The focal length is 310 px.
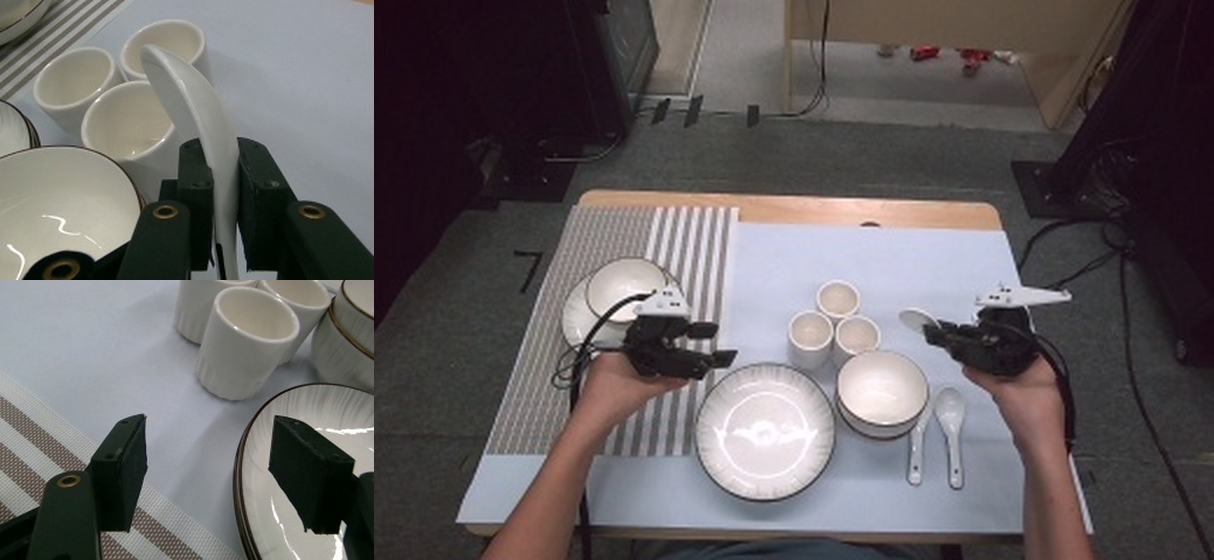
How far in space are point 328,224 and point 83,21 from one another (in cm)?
39.9

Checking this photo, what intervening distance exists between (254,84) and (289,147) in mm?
73

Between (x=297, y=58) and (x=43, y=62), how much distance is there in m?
0.280

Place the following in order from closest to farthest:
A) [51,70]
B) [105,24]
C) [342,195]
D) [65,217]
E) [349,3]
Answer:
[65,217] < [342,195] < [51,70] < [349,3] < [105,24]

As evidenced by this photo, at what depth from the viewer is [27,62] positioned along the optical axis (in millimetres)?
364

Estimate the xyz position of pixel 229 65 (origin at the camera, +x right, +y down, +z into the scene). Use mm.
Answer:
(41, -73, 296)

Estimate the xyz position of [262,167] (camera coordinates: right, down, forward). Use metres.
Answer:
(0.021, 0.008, 0.085)

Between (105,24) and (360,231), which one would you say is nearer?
(360,231)

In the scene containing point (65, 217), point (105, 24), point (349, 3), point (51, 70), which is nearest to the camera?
point (65, 217)

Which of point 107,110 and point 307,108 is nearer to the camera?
point 107,110

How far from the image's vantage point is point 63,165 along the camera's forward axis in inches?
6.75

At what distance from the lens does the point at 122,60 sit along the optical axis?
8.76 inches

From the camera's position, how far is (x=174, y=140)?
182mm

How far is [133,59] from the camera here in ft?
0.766

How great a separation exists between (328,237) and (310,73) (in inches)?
9.33

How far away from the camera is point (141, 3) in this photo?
1.267 ft

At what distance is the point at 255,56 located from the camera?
0.967 feet

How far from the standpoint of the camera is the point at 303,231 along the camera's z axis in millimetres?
63

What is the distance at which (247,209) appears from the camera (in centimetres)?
8.2

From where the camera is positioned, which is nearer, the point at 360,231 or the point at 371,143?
the point at 360,231

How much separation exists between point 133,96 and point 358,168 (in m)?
0.167

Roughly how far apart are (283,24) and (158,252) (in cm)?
31.0

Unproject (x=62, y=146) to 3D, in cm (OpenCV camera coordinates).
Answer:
(-6.9, 0.4, 17.0)
